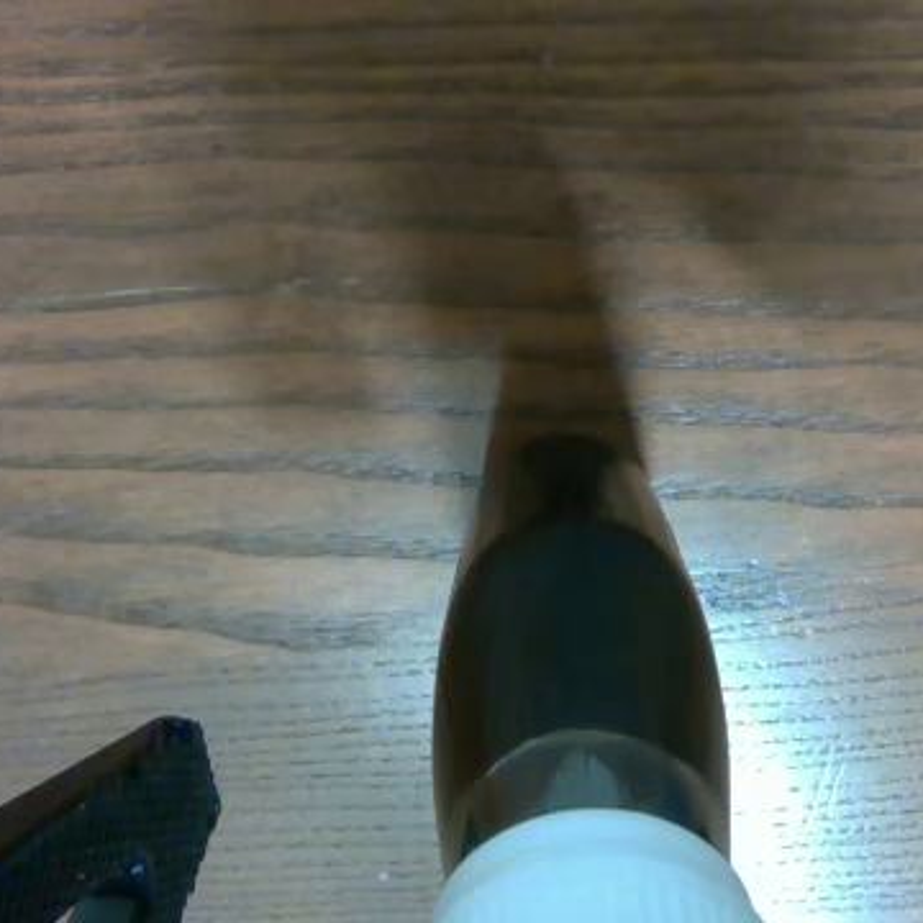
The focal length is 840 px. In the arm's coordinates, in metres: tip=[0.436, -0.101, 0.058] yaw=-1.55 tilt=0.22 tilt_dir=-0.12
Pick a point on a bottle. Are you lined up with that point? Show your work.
Bottle: pixel (583, 721)
Spot straight below the gripper: (544, 556)
Error right in the image: about 0.002 m
Error up in the image: about 0.014 m (measured parallel to the ground, though from here the point appears below the landing spot)
Image right, in the arm's axes = (cos(yaw), sin(yaw)) = (cos(-1.55), sin(-1.55)) = (0.021, -1.000)
Image up, in the arm's axes = (-sin(yaw), cos(yaw)) = (1.000, 0.021)
Move = error right * image right + error up * image up = 0.002 * (0.021, -1.000) + 0.014 * (1.000, 0.021) = (0.014, -0.002) m
New position = tip + move = (0.436, -0.101) + (0.014, -0.002) = (0.450, -0.103) m
Length of the move = sqrt(0.014^2 + (-0.002)^2) = 0.014 m
Lined up (within 0.02 m)? 0.014 < 0.02, so yes
